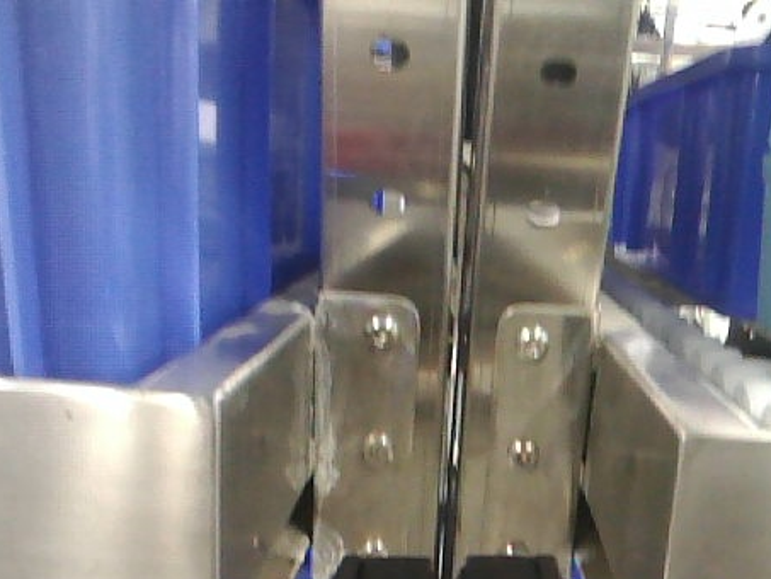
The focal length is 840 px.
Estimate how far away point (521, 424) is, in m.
0.33
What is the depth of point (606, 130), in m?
0.30
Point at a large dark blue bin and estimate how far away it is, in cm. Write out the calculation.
Pixel: (696, 131)
Edges: (681, 290), (706, 58)
Apparent size = sqrt((706 - 681)^2 + (290 - 58)^2) = 233 px
Real size ≈ 16.2 cm
Depth = focal length * real size / apparent size = 840 * 16.2 / 233 = 58.4 cm
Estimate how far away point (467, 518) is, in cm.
34.6
